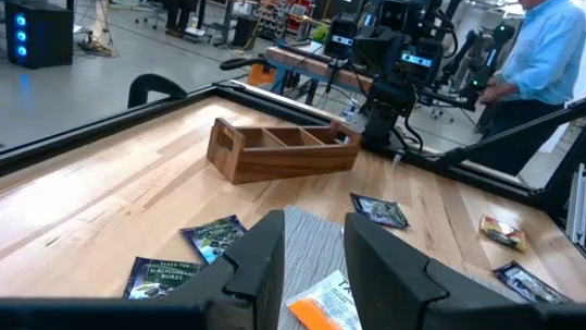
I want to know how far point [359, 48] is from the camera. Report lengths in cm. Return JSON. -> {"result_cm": 50.8}
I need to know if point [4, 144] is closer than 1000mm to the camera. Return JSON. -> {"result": false}
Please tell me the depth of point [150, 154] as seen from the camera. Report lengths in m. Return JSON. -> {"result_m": 0.481}
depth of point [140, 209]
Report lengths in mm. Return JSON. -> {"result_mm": 369}
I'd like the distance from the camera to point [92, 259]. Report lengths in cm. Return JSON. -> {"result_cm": 29.3}
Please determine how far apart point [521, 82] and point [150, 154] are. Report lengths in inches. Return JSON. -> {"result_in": 66.0}
